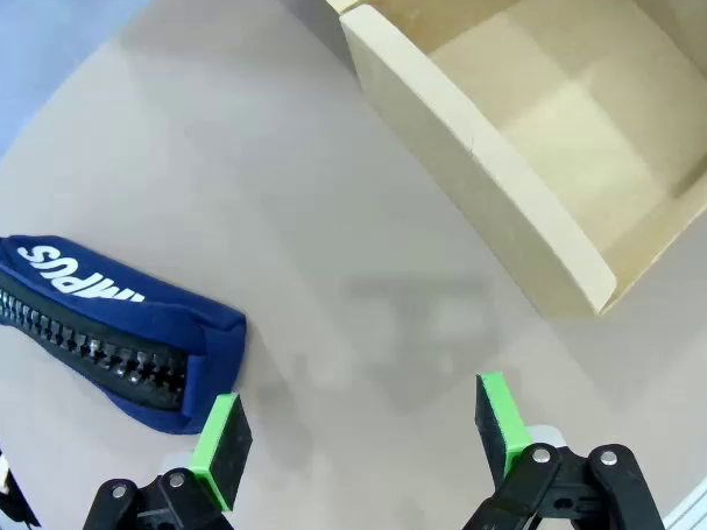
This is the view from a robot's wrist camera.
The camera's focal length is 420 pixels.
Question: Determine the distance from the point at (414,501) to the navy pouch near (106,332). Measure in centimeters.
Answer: 20.0 cm.

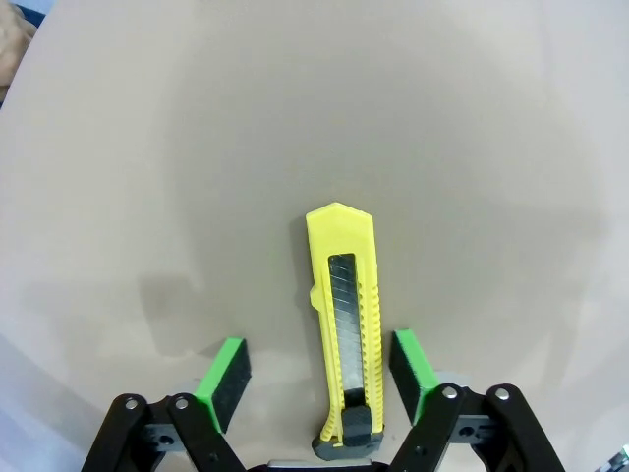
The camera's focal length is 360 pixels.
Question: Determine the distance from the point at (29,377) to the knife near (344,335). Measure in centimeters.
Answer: 19.9 cm.

